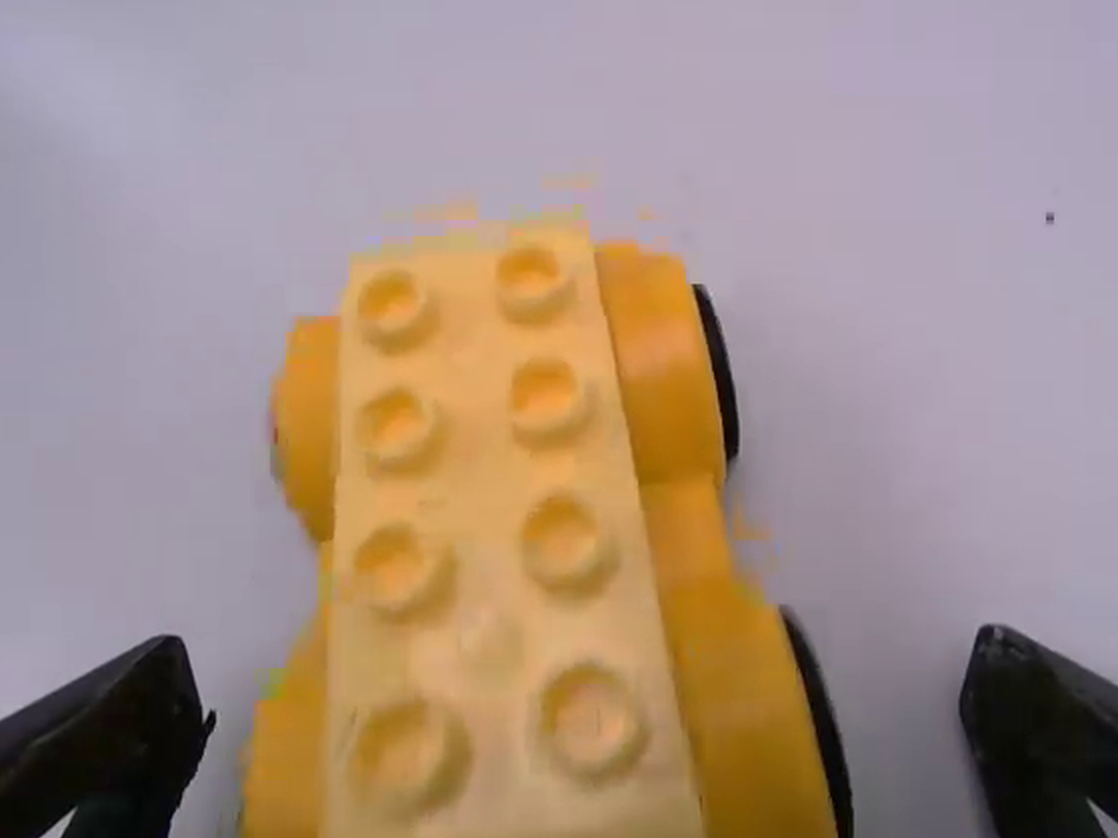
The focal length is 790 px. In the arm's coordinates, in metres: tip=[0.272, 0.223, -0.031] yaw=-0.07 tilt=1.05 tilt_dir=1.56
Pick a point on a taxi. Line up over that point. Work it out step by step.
Taxi: pixel (505, 559)
Going straight down, the gripper lands at: (582, 676)
Offset right in the picture ≈ -0.004 m
Offset up in the picture ≈ 0.004 m
Picture right, in the arm's axes = (cos(yaw), sin(yaw)) = (cos(-0.07), sin(-0.07)) = (0.998, -0.070)
Picture up, in the arm's axes = (-sin(yaw), cos(yaw)) = (0.070, 0.998)
Move = offset right × picture right + offset up × picture up = -0.004 × (0.998, -0.070) + 0.004 × (0.070, 0.998) = (-0.004, 0.004) m
Target = tip + move = (0.272, 0.223) + (-0.004, 0.004) = (0.268, 0.227) m
Length of the move = √((-0.004)² + 0.004²) = 0.006 m
Already lined up (within 0.02 m)? 0.006 < 0.02, so yes
